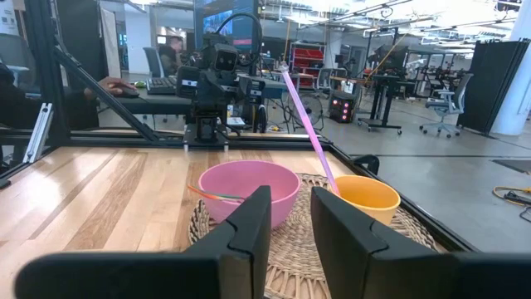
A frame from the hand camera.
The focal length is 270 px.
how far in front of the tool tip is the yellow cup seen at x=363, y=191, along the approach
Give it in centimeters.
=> About 21.3 cm along the axis.
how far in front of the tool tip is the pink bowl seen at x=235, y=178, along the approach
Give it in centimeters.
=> About 32.0 cm along the axis.
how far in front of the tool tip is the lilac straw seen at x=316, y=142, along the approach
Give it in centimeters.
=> About 17.8 cm along the axis.
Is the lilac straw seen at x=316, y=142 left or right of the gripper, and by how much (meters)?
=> About 0.042 m right, I think.
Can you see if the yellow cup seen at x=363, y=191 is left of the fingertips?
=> Nope
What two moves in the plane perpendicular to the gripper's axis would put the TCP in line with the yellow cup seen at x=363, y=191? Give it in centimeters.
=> The gripper should go 11.5 cm right and 11.8 cm down.
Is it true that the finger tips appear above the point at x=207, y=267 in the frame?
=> Yep.
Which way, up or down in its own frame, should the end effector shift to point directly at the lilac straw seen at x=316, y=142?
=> You'd move down.
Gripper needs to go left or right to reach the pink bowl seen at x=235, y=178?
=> I'd say left.
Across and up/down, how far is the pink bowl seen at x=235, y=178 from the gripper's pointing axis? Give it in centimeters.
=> The sideways and vertical offset from the gripper's axis to the pink bowl seen at x=235, y=178 is 6.5 cm left and 15.2 cm down.
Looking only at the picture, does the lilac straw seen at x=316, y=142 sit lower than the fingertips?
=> Nope.
